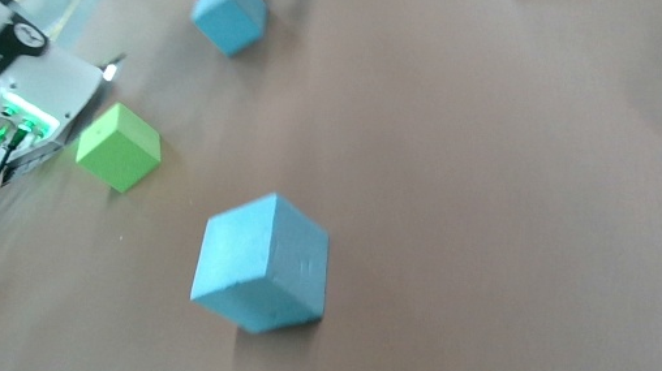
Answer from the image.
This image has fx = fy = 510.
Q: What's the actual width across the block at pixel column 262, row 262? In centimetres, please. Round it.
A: 8
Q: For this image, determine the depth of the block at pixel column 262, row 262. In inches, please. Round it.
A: 11
